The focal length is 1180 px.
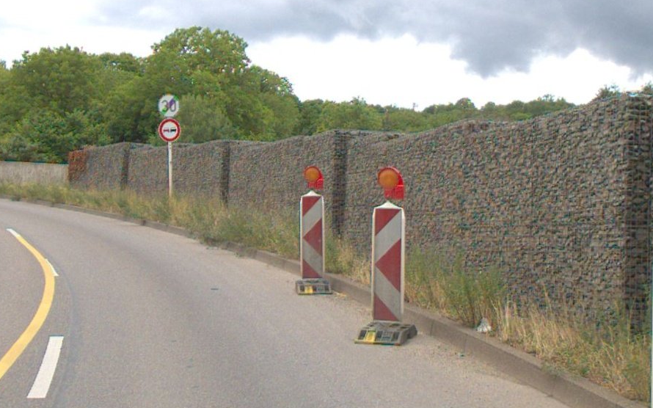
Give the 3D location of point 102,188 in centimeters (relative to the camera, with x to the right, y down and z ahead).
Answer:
(-699, -45, 3655)

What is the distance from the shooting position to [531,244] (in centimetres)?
1198

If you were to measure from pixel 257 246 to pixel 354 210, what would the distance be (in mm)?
2062

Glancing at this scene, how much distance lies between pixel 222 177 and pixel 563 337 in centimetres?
2016

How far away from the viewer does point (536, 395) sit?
8560mm

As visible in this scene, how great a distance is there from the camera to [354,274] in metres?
16.0

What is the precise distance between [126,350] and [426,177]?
6.24 metres

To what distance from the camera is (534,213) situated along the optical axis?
472 inches

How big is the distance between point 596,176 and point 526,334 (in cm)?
156

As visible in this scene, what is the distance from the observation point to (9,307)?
43.1 feet

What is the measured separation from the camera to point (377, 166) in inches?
692

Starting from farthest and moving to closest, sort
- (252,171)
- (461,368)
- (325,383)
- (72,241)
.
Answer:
1. (252,171)
2. (72,241)
3. (461,368)
4. (325,383)

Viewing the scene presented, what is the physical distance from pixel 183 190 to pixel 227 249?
412 inches

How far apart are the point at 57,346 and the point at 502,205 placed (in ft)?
16.7

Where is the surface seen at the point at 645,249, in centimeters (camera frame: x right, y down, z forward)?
(259, 35, 1000)

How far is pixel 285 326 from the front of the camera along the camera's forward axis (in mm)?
11835

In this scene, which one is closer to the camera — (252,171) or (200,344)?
(200,344)

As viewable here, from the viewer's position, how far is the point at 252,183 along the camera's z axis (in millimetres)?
27078

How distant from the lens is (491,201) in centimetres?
1318

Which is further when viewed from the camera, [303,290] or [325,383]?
[303,290]

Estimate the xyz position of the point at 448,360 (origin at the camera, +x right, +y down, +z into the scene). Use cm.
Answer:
(100, 123, 993)

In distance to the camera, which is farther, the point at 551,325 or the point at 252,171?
the point at 252,171

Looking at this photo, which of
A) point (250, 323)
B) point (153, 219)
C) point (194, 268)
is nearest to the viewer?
point (250, 323)
